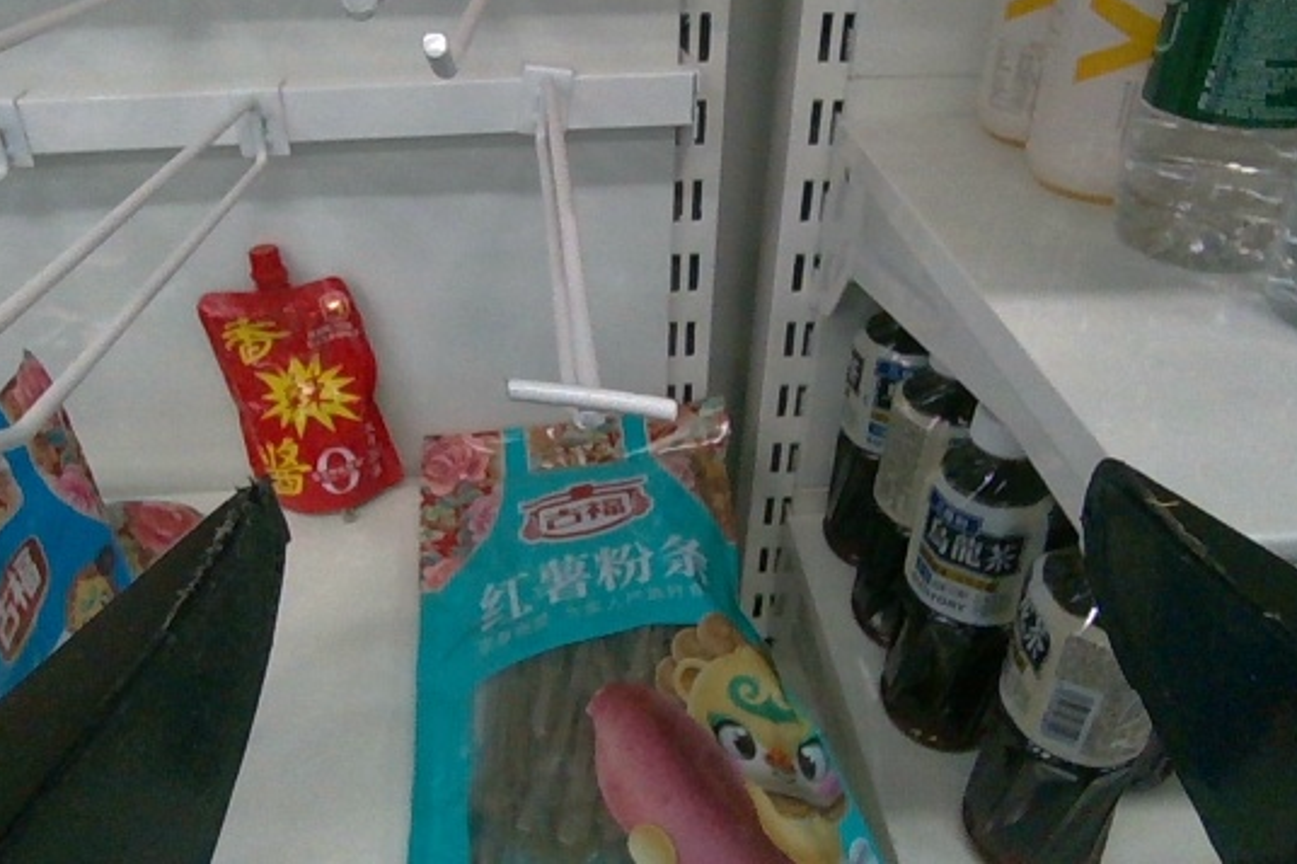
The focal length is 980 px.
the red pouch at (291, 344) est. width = 3 inches
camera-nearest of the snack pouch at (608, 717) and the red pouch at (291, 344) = the snack pouch
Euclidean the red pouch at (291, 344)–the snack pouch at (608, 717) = 11 inches
